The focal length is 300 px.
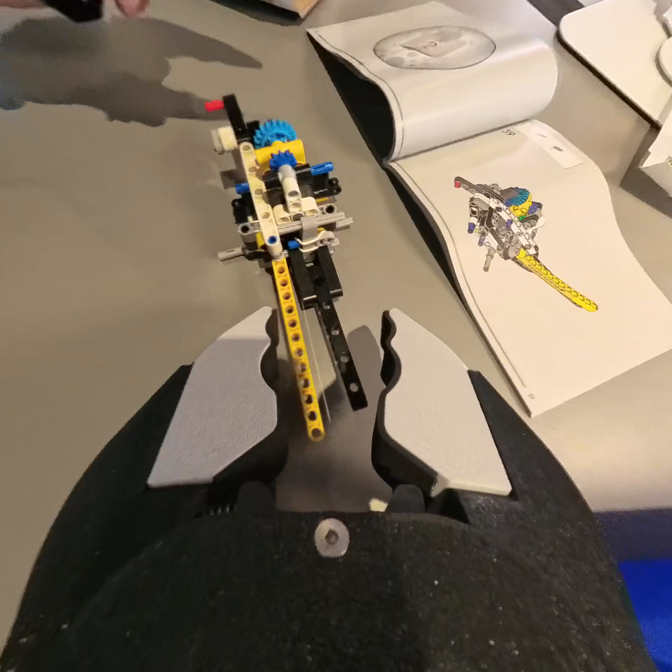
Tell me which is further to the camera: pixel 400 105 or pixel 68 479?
pixel 400 105

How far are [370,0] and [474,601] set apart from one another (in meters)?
0.42

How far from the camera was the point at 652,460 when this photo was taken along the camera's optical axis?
6.73 inches

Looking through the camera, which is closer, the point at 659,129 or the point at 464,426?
the point at 464,426

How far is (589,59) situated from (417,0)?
0.533 ft

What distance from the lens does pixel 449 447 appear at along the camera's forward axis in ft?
0.23

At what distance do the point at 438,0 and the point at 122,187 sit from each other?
13.06 inches

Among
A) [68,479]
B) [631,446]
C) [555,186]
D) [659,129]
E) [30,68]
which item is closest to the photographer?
[68,479]

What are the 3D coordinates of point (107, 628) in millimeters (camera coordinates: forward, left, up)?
(40, 31, -39)

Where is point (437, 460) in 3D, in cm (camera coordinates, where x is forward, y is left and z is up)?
(6.8, -2.3, -2.8)

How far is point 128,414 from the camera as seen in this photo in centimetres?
16.1

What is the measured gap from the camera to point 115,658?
3.8 cm

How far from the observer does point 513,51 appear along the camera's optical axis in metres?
0.20

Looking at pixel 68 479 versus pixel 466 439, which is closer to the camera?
pixel 466 439

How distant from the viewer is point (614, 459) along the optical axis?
0.17 m

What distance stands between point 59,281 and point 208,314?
9.3cm

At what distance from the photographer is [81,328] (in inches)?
6.77

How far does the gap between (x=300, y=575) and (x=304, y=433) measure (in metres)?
0.12

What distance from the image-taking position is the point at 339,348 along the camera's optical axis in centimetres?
16.3

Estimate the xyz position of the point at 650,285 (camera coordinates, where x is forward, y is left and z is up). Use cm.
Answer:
(20.0, -20.8, 3.3)

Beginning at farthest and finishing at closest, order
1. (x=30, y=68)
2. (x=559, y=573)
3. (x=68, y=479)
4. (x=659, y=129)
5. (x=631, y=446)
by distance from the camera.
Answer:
(x=659, y=129)
(x=30, y=68)
(x=631, y=446)
(x=68, y=479)
(x=559, y=573)

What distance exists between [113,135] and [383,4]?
26.6cm

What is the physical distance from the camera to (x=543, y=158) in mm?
207
